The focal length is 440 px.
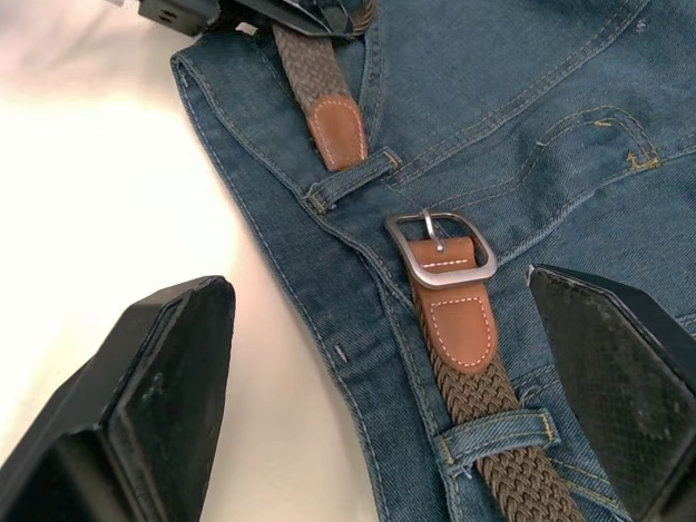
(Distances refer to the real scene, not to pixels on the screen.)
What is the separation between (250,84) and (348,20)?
64mm

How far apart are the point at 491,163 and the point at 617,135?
0.07 metres

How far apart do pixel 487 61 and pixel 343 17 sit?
0.09 m

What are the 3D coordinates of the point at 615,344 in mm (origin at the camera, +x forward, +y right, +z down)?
(69, 43, 13)

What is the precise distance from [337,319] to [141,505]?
0.14 m

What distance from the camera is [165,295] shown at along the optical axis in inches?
3.04

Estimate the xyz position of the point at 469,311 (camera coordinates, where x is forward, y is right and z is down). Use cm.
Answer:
(18.3, 5.1, 2.1)

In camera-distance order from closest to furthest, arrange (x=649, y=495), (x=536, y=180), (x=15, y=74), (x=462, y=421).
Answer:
1. (x=649, y=495)
2. (x=462, y=421)
3. (x=536, y=180)
4. (x=15, y=74)

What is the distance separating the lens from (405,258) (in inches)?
7.48

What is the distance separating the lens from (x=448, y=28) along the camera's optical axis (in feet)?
0.87

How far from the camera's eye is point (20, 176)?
253 millimetres

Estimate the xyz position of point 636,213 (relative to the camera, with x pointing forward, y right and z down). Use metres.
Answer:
(0.207, 0.139, -0.023)

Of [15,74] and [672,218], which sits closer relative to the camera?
[672,218]

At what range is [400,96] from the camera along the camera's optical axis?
0.807ft

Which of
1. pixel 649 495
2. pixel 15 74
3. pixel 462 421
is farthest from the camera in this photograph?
pixel 15 74

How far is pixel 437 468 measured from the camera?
166 mm

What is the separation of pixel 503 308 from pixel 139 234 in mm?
189

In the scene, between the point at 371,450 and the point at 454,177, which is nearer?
the point at 371,450

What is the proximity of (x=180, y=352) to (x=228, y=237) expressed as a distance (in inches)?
6.59

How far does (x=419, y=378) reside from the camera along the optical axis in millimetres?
179

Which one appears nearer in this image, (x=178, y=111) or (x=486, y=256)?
(x=486, y=256)

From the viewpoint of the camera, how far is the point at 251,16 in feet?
0.77

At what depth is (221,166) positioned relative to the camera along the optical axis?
8.88 inches
